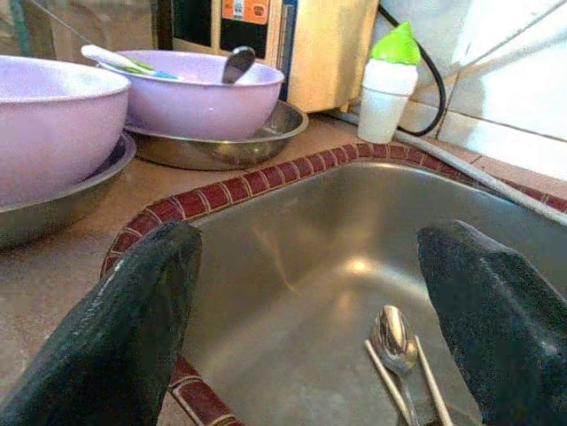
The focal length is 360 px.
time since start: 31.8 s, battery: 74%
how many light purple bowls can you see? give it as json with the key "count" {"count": 2}
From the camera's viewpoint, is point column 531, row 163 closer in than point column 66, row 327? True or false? false
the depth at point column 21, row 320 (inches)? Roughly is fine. 5 inches
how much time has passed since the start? 31.8 s
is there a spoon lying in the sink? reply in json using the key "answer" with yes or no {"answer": "yes"}
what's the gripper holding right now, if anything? the gripper is open and isn't holding anything.
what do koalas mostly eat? koalas mostly eat eucalyptus leaves.
